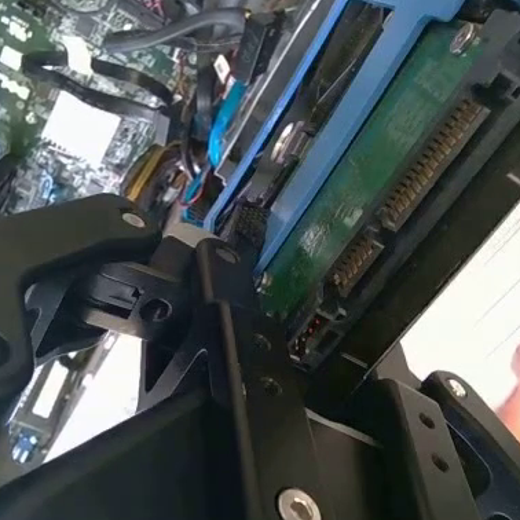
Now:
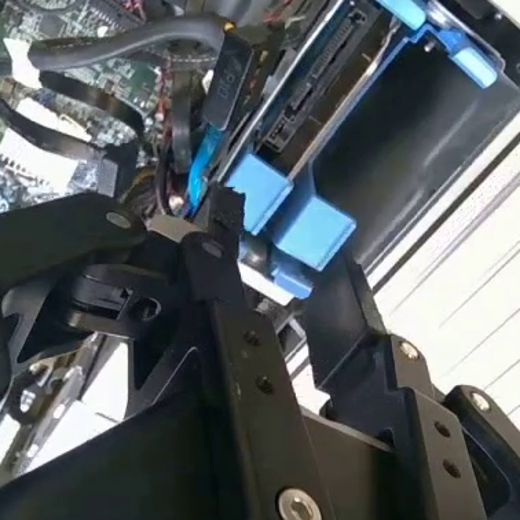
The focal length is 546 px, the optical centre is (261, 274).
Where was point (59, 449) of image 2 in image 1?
[114, 369]
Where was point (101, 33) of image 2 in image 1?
[127, 30]
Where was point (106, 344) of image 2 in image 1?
hidden
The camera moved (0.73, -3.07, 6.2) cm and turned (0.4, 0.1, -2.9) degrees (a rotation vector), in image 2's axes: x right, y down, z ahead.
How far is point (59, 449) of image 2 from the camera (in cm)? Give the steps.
In image 1: (114, 369)
Lens distortion: small
With the camera's turn undone = (114, 369) rotated by (-0.4, -0.1, 2.9) degrees = (108, 365)
Shift in y = 365 - 449 = -84 px
Pixels from centre = 365 - 274 = 91 px
Depth = (focal length · move down - pixels from centre · move ahead) / shift = (546 · (-3.07) - 91 · 6.2) / (-84) = (-1676.22 - 564.2) / (-84) = -2240.42 / (-84) = 26.7 cm
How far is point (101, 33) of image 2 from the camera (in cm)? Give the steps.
In image 1: (127, 30)
Lens distortion: small
With the camera's turn undone = (127, 30) rotated by (-0.4, -0.1, 2.9) degrees = (139, 28)
Shift in x = 139 - 101 = 38 px
Pixels from centre = 139 - 261 = -122 px
Depth = (focal length · move right - pixels from centre · move ahead) / shift = (546 · 0.73 - (-122) · 6.2) / 38 = (398.58 - (-756.4)) / 38 = 1154.98 / 38 = 30.4 cm
